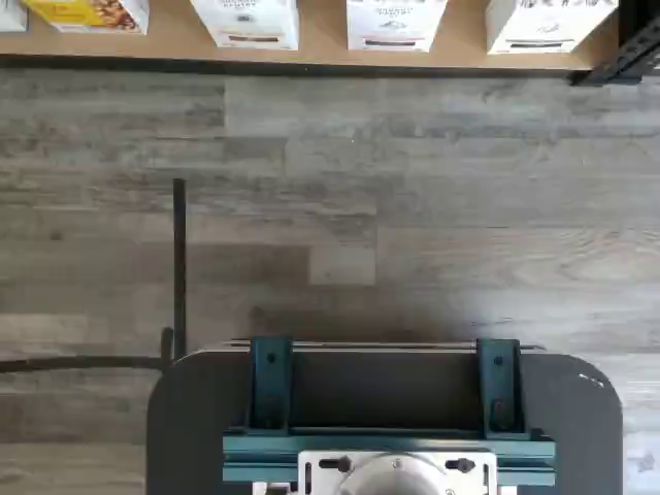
<question>Can you see whether the white box @ x=245, y=23 or point x=321, y=335 is farther from the camera?</question>
<answer>Point x=321, y=335</answer>
<question>Work out how far point x=46, y=310 is from the camera's viewpoint. Report lengths in millimeters. Roughly is fine. Spell it out.</question>
<answer>One thousand two millimetres</answer>
<question>I need to know if point x=291, y=40 is closer than 2000 millimetres to the camera. Return a boolean.</question>
<answer>True</answer>
<question>Guess how far point x=23, y=344 is from the lens. Report lengths in millimeters. Roughly is fine. Spell it out.</question>
<answer>One thousand two millimetres</answer>
<question>Measured from the camera, is point x=441, y=461 farther than point x=292, y=305? Return a boolean.</question>
<answer>False</answer>
